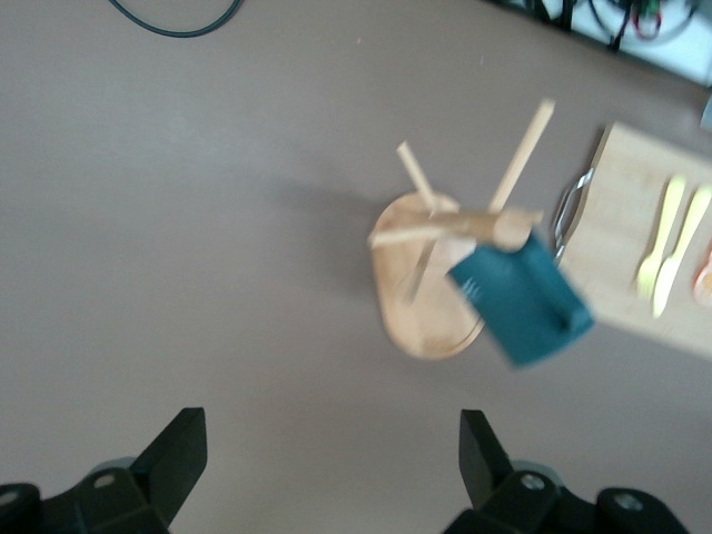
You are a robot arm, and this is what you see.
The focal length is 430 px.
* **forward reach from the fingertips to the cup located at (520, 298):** 15.7 centimetres
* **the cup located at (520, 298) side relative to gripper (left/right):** right
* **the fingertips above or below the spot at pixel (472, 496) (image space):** above
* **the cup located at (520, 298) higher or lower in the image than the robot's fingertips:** higher
